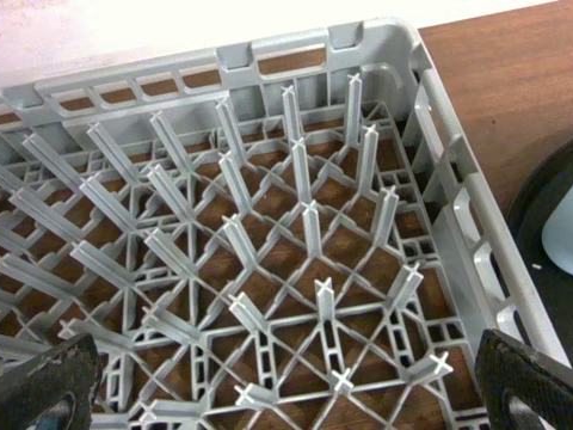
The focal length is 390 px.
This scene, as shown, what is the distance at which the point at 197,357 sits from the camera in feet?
0.959

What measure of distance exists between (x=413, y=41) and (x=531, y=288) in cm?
20.7

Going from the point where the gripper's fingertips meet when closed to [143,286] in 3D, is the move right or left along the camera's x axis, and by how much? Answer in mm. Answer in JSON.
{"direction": "left", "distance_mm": 119}

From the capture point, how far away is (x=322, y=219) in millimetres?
341

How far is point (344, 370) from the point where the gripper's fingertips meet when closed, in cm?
20.3

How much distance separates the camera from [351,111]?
14.01 inches

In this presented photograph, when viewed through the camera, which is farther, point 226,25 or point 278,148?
point 226,25

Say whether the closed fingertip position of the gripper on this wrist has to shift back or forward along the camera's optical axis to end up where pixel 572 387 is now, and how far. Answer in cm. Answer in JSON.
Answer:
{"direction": "back", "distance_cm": 3.1}

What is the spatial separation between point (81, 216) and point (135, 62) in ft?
0.506

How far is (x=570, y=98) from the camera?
0.386m

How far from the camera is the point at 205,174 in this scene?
0.382 m

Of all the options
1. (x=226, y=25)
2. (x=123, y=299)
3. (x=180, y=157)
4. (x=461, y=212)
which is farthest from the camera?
(x=226, y=25)

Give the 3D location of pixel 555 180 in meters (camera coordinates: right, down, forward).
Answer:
(0.238, -0.030, 0.337)

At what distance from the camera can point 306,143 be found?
384mm

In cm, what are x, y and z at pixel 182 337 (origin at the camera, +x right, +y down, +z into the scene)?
(-7.7, 9.1, 28.7)

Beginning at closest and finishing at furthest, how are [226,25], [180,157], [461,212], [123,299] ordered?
[461,212] < [123,299] < [180,157] < [226,25]

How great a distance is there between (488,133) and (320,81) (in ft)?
0.568

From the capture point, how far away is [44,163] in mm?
338

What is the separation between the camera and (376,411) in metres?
0.265

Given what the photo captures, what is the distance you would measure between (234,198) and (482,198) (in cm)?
19.0

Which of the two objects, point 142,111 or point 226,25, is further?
point 226,25

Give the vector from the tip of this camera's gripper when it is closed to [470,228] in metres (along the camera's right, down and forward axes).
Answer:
(0.126, -0.025, 0.167)

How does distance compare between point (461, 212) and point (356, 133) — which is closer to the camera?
point (461, 212)

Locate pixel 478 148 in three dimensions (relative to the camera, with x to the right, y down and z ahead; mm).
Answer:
(184, -64, 369)

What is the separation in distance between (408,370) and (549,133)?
10.73 inches

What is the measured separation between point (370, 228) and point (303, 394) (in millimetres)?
142

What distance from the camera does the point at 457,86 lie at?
0.410 m
